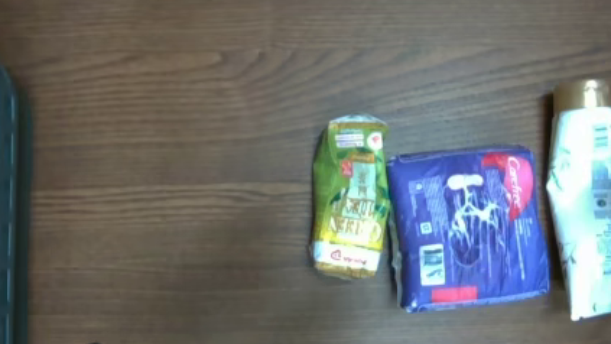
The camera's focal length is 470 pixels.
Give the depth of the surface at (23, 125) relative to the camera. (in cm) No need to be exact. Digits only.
44
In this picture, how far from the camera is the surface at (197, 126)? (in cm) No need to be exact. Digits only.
45
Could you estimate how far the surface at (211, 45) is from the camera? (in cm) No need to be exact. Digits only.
46
